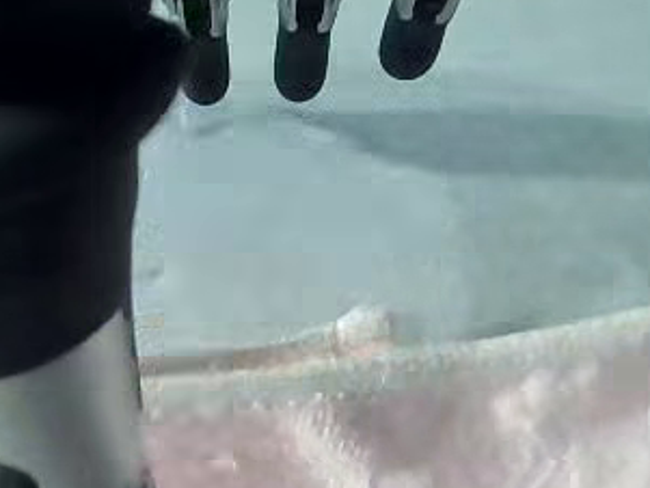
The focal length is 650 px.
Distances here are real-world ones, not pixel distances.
Going straight from the spot at [378, 316] to the spot at [553, 378] covers 72 mm.
As the crow flies, the spot at [175, 305] to the spot at [366, 350] is 68 mm.
The range from the camera to the spot at [378, 316] is 232 mm.
